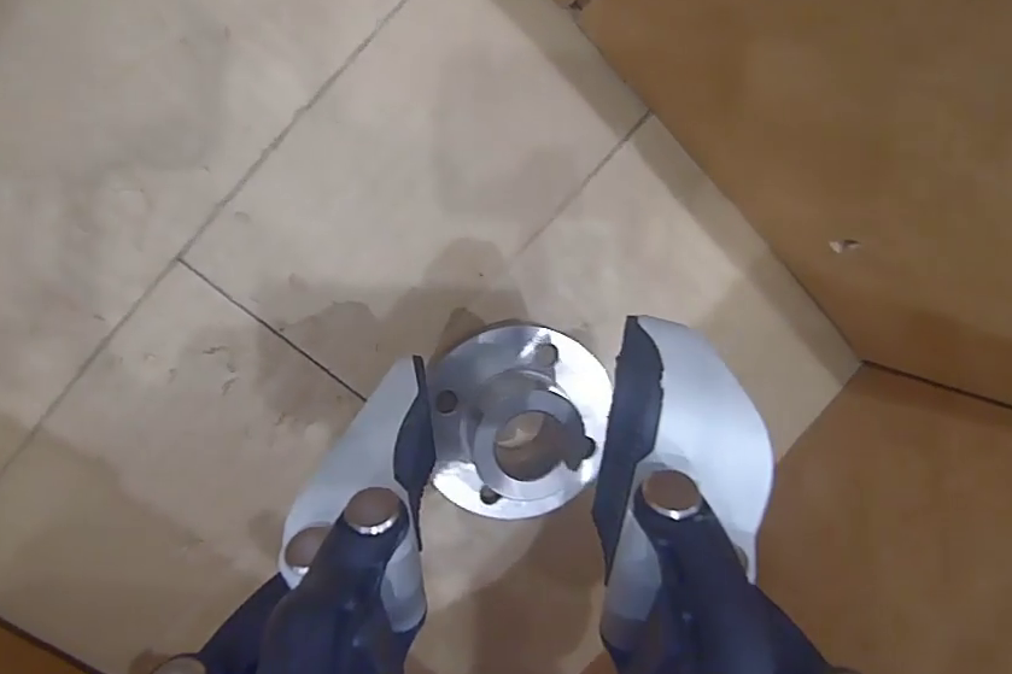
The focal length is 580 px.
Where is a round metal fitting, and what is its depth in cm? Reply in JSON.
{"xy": [521, 398], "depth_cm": 15.3}
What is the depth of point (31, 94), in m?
0.124
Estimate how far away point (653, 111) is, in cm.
15.2
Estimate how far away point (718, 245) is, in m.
0.166
